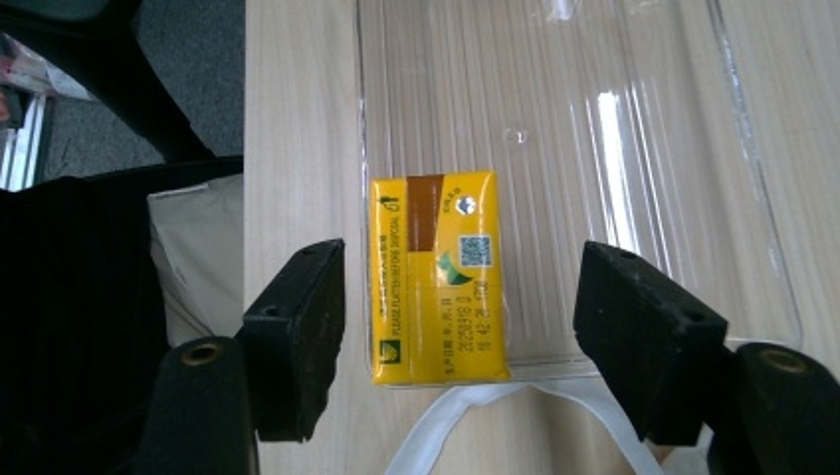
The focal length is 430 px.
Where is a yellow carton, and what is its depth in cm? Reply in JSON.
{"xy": [436, 278], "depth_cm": 12.8}
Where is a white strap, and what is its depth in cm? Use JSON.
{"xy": [450, 408], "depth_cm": 21.7}
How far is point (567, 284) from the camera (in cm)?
23.5
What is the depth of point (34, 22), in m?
0.253
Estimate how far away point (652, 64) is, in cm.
26.0
